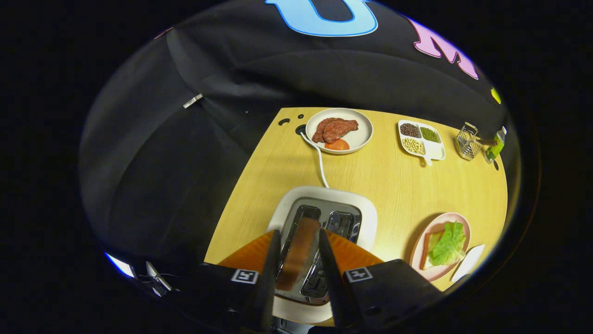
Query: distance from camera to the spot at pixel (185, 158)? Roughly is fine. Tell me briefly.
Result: Close to 53cm.
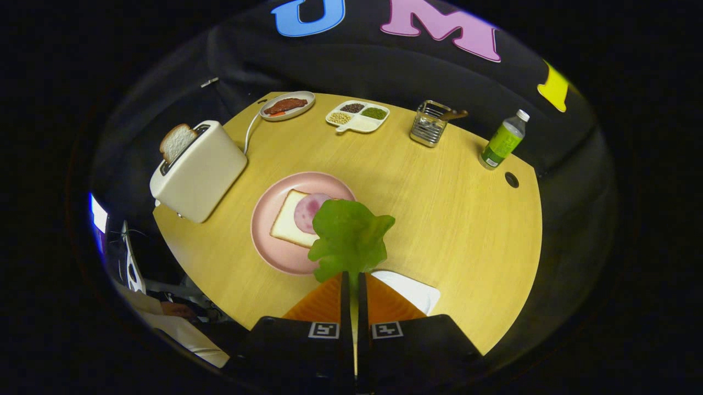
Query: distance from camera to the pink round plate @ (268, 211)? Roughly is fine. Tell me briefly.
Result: Close to 33cm.
